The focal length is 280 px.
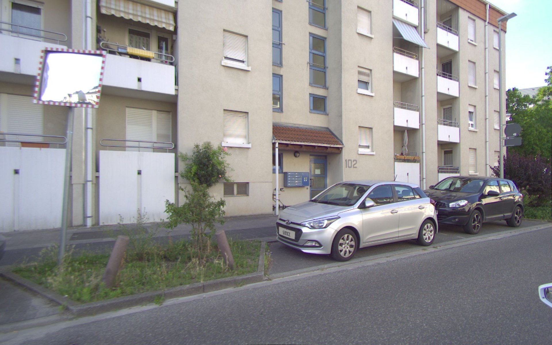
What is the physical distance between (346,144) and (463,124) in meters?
10.4

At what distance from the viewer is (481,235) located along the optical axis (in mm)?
7787

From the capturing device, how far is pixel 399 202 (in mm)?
6203

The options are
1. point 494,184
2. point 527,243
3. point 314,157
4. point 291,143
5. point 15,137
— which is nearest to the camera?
point 527,243

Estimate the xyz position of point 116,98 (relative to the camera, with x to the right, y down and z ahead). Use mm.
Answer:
(-5374, -2424, 9392)

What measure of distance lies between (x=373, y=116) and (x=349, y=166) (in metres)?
2.91

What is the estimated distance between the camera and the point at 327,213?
530 cm

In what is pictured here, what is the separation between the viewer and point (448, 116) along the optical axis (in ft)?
60.8

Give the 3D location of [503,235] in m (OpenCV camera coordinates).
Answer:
(6.06, 1.58, 7.62)

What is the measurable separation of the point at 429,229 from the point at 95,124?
33.2 feet

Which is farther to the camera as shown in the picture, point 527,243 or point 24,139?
point 24,139

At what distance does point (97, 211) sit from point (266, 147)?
5.84m

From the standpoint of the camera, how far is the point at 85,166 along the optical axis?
308 inches

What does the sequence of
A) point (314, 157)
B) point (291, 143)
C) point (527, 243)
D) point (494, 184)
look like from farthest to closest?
point (314, 157)
point (291, 143)
point (494, 184)
point (527, 243)

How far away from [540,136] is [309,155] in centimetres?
2746

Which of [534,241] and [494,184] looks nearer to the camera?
[534,241]

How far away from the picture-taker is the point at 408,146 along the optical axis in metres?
16.3

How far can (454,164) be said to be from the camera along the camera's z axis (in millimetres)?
17817

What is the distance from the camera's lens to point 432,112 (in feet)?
54.2

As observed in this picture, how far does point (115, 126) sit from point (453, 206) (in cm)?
1074

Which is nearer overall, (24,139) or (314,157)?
(24,139)

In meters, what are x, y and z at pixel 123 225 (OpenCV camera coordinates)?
(-4.56, 1.43, 8.34)

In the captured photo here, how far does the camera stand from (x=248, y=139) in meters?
10.5
